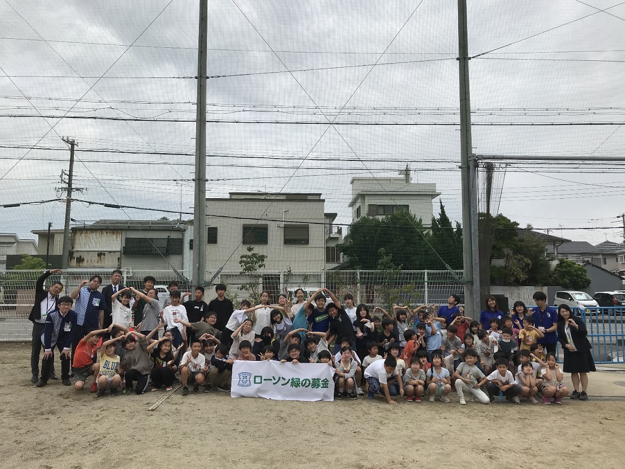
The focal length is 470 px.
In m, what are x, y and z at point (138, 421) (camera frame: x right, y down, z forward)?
(-1.86, 2.01, 5.02)

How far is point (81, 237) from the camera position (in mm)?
22609

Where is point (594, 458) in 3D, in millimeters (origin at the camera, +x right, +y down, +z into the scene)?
(2584, 2052, 4289)

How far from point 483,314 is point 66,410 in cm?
615

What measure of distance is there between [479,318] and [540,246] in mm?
17377

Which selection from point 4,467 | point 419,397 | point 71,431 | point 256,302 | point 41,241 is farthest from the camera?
point 41,241

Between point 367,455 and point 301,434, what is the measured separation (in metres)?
0.82

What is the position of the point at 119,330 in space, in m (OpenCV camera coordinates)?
(-2.74, 1.37, 6.66)

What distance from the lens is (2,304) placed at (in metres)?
11.3

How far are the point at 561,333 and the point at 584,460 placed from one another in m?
2.83

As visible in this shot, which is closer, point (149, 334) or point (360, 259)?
point (149, 334)

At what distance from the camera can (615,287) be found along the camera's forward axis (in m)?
29.9

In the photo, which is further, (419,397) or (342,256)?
(342,256)

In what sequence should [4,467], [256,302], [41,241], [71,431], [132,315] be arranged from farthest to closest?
1. [41,241]
2. [256,302]
3. [132,315]
4. [71,431]
5. [4,467]

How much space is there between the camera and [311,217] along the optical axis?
11.1 metres

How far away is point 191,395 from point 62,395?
5.48ft

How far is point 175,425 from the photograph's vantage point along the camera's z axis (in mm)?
4922

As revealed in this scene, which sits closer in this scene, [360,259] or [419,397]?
[419,397]

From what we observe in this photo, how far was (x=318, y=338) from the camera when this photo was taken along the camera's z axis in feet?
22.4

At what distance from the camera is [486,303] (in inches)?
330

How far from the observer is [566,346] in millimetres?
6574

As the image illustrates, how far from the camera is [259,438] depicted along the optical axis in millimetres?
4637

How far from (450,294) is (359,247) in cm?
222
